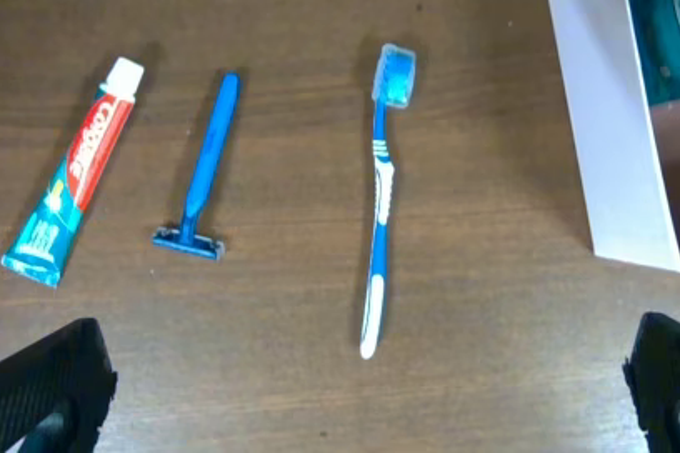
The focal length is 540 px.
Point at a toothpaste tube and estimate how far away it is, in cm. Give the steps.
Location: (79, 192)
Endpoints: (26, 277), (144, 70)
Size in pixels = sqrt((144 - 26)**2 + (277 - 70)**2) = 238 px
Real size ~ 14.1 cm
Depth = focal length * real size / size in pixels = 540 * 14.1 / 238 = 32.0 cm
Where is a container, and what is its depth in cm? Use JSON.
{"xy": [599, 104], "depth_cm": 29.3}
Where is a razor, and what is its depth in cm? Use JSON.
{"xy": [205, 170], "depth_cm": 32.6}
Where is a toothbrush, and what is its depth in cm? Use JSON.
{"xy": [382, 194], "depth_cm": 33.1}
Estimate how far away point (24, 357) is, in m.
0.077
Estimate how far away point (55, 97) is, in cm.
34.2
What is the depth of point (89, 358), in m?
0.088
